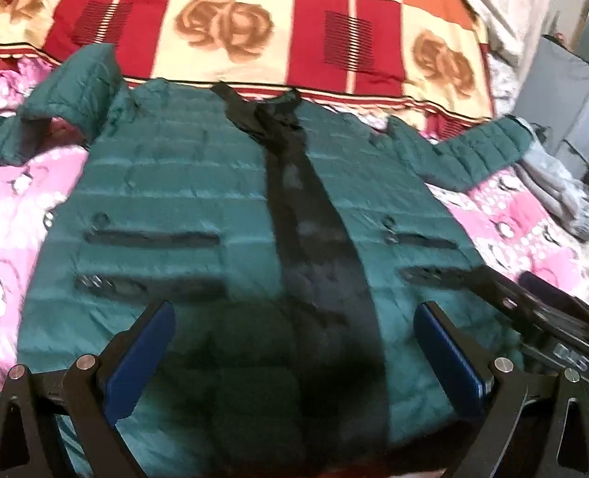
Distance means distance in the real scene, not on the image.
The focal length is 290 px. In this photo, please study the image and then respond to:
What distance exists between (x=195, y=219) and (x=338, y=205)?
13.5 cm

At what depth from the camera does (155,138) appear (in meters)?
0.282

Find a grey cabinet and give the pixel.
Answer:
[577, 108]

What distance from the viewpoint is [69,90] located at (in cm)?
21.3

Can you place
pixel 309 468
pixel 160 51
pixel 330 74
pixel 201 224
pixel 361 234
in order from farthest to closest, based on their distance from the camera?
pixel 330 74 → pixel 160 51 → pixel 361 234 → pixel 201 224 → pixel 309 468

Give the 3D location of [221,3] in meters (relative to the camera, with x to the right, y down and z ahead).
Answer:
(-0.150, -0.479, 0.423)

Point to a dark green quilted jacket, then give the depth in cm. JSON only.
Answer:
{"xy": [186, 201], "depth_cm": 23.2}

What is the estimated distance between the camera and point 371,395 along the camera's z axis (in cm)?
18.4

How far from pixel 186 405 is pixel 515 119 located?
759 millimetres

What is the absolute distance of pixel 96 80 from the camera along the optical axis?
0.241m

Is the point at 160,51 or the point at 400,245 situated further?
the point at 160,51

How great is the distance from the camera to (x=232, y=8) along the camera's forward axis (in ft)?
1.415

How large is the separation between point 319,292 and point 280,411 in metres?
0.091

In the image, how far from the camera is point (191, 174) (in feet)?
0.839

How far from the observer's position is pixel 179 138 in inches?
11.60

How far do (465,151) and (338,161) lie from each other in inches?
14.72

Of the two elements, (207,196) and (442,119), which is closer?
(207,196)

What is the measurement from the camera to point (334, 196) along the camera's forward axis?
0.286 metres

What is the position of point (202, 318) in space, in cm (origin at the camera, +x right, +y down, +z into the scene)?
(-6.0, 5.2, 17.7)
